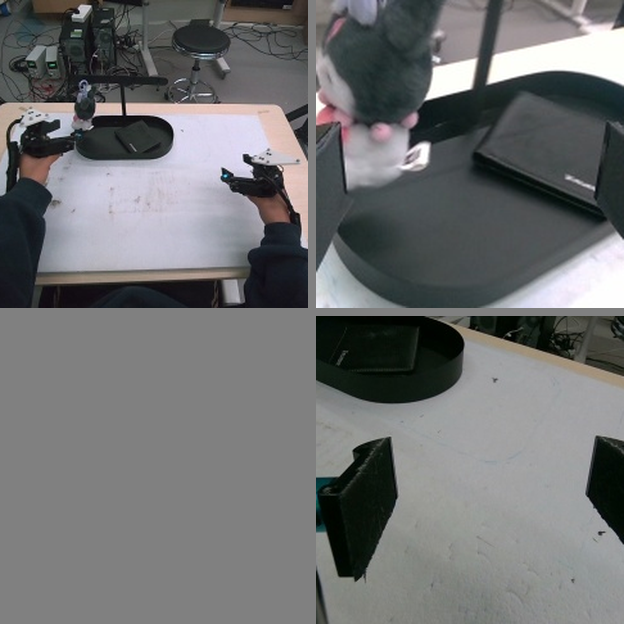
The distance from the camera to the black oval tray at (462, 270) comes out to 23 cm.
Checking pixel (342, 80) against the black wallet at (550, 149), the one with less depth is pixel (342, 80).
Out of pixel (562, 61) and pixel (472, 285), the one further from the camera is pixel (562, 61).
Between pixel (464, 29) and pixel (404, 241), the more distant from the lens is pixel (464, 29).
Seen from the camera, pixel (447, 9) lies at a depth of 214 cm.
